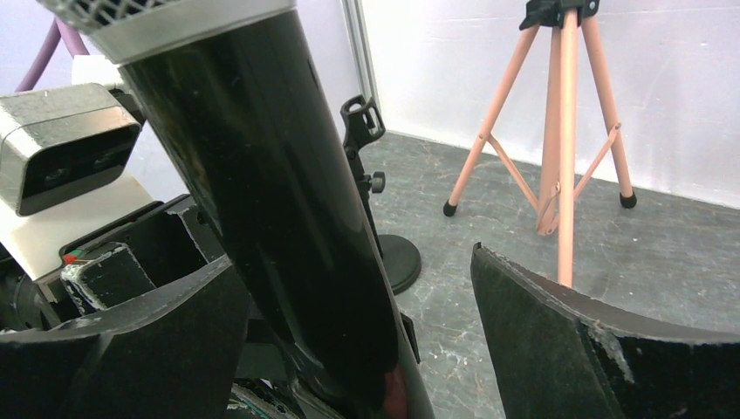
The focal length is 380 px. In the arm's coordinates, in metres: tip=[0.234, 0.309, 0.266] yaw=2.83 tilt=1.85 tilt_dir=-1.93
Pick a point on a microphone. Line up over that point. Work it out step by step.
Microphone: pixel (211, 56)
Going straight down, the gripper lands: below the image
Gap right in the image ≈ -0.009 m
Gap up in the image ≈ -0.047 m (measured parallel to the ground, though from here the point appears above the landing spot)
Image right, in the arm's axes = (cos(yaw), sin(yaw)) = (cos(2.83), sin(2.83)) = (-0.952, 0.307)
Image up, in the arm's axes = (-sin(yaw), cos(yaw)) = (-0.307, -0.952)
Move = gap right × image right + gap up × image up = -0.009 × (-0.952, 0.307) + (-0.047) × (-0.307, -0.952) = (0.023, 0.042) m
Goal = tip + move = (0.234, 0.309) + (0.023, 0.042) = (0.257, 0.351) m
Length of the move = √(0.023² + 0.042²) = 0.048 m
Lined up before the move (within 0.02 m)? 0.048 ≥ 0.02, so no
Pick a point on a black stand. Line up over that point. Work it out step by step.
Black stand: pixel (360, 115)
Going straight down, the gripper lands: below the image
Gap right in the image ≈ -0.014 m
Gap up in the image ≈ 0.280 m
Image right, in the arm's axes = (cos(yaw), sin(yaw)) = (cos(2.83), sin(2.83)) = (-0.952, 0.307)
Image up, in the arm's axes = (-sin(yaw), cos(yaw)) = (-0.307, -0.952)
Move = gap right × image right + gap up × image up = -0.014 × (-0.952, 0.307) + 0.280 × (-0.307, -0.952) = (-0.073, -0.271) m
Goal = tip + move = (0.234, 0.309) + (-0.073, -0.271) = (0.161, 0.038) m
Length of the move = √((-0.073)² + (-0.271)²) = 0.281 m
Lined up before the move (within 0.02 m)? 0.281 ≥ 0.02, so no
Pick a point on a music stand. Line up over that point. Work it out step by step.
Music stand: pixel (564, 17)
Going straight down, the gripper lands: below the image
Gap right in the image ≈ 0.178 m
Gap up in the image ≈ 0.246 m
Image right, in the arm's axes = (cos(yaw), sin(yaw)) = (cos(2.83), sin(2.83)) = (-0.952, 0.307)
Image up, in the arm's axes = (-sin(yaw), cos(yaw)) = (-0.307, -0.952)
Move = gap right × image right + gap up × image up = 0.178 × (-0.952, 0.307) + 0.246 × (-0.307, -0.952) = (-0.245, -0.180) m
Goal = tip + move = (0.234, 0.309) + (-0.245, -0.180) = (-0.011, 0.129) m
Length of the move = √((-0.245)² + (-0.180)²) = 0.304 m
Lined up before the move (within 0.02 m)? 0.304 ≥ 0.02, so no
